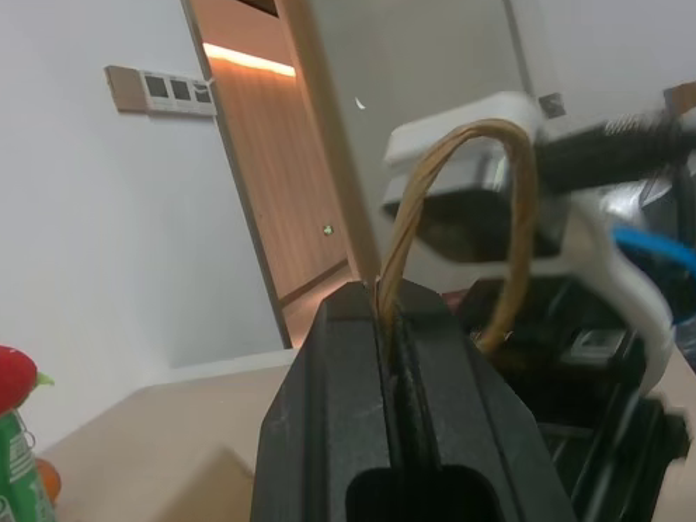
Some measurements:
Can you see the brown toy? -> No
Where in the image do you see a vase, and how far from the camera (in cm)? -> No vase in view
